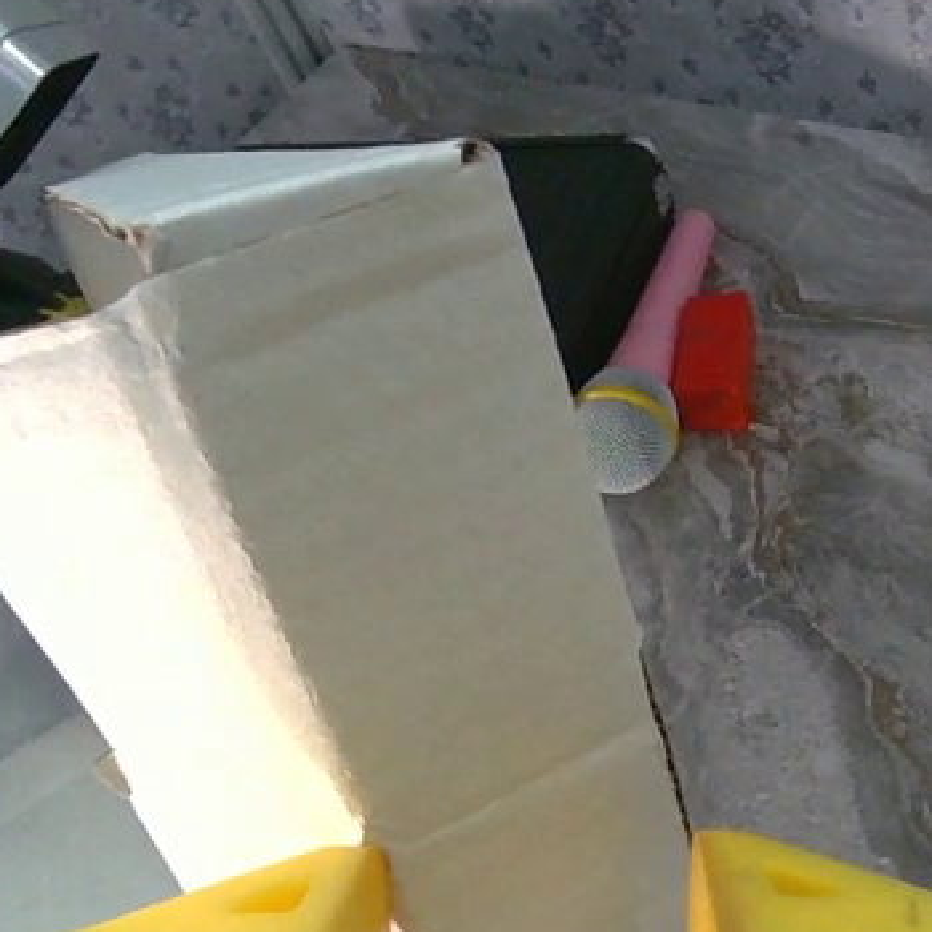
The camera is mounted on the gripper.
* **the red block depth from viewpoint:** 48.1 cm
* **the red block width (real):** 3.6 cm
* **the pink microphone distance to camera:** 44.8 cm
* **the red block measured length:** 6.6 cm
